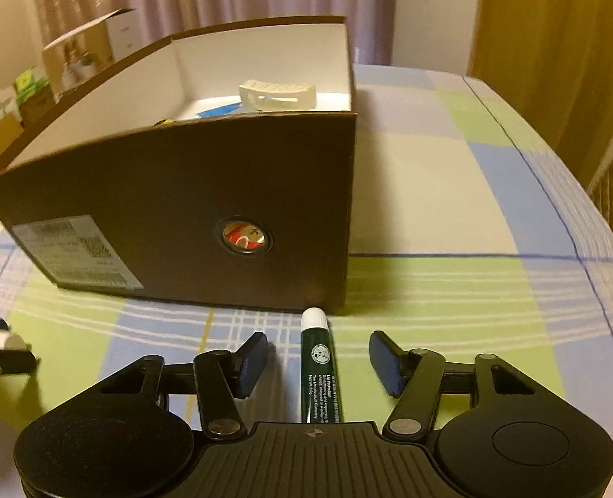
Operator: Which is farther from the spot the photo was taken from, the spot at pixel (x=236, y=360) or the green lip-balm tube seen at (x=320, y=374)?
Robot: The green lip-balm tube seen at (x=320, y=374).
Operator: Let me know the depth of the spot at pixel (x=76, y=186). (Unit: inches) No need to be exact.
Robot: 4 inches.
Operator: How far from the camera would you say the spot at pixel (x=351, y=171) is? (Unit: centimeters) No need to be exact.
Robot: 10 centimeters.
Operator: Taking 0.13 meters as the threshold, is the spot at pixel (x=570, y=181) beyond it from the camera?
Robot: Yes.
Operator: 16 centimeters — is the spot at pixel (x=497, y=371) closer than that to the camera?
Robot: Yes.
